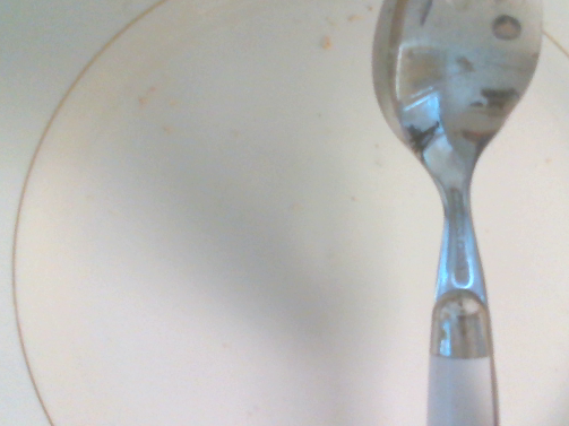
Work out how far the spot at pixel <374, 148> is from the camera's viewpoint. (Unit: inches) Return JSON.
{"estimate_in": 7.4}

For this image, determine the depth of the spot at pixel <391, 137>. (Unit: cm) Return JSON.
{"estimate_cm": 19.0}

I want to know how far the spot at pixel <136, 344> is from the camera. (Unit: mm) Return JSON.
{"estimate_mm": 189}

